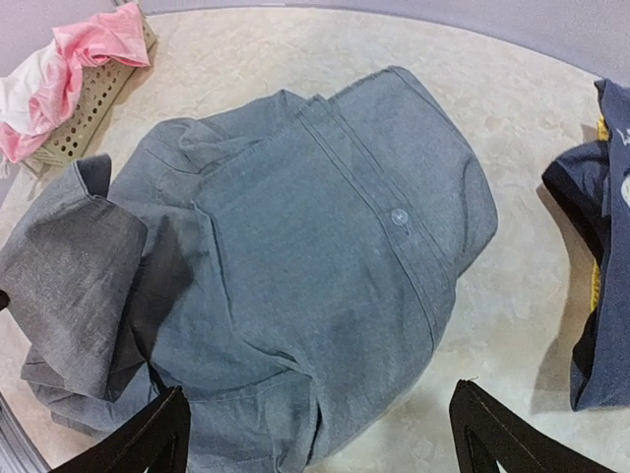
Q: What's the distance to the surface at 110,244 from the camera position (centimetres)? Answer in JSON.
A: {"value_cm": 21.8}
Q: What's the distance to the surface at 225,20 from the camera position (centimetres)? Answer in JSON.
A: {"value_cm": 44.1}
Q: What's the distance to the surface at 101,316 from the camera position (centimetres)? Answer in JSON.
A: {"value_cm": 21.6}
Q: What's the distance to the surface at 178,137 from the camera position (centimetres)? Answer in JSON.
A: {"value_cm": 35.2}
